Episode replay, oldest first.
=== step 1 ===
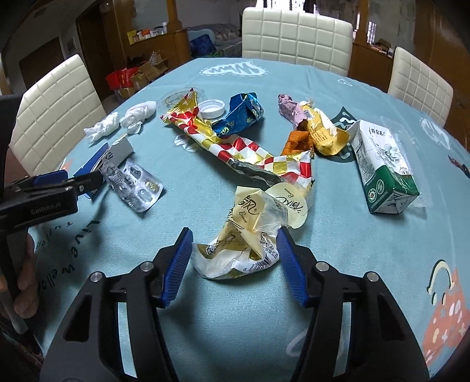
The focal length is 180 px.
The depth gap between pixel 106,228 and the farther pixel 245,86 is 6.4 inches.
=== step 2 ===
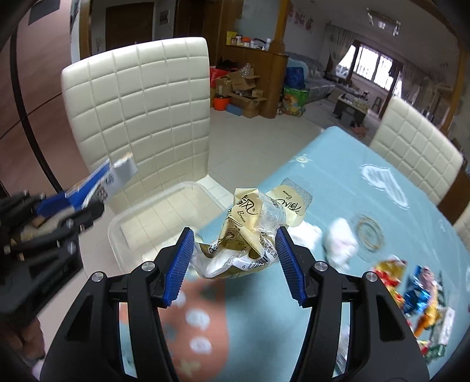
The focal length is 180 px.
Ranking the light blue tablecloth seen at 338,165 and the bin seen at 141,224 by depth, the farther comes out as the bin.
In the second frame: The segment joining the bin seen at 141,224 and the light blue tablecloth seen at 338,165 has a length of 19.1 inches.
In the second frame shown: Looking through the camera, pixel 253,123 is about 79.4 inches away.
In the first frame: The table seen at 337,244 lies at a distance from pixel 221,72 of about 16.5 inches.
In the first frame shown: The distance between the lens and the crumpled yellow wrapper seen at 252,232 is 4.5 inches.
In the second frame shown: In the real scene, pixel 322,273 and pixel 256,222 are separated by 2.1 inches, point to point.
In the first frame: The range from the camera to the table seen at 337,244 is 4.8 inches.
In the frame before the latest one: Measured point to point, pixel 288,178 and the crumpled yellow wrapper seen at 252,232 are 2.0 inches apart.
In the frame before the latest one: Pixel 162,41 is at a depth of 59.8 inches.
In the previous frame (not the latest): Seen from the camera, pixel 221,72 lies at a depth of 14.4 inches.
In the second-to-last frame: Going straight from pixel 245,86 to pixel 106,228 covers 12.4 inches.
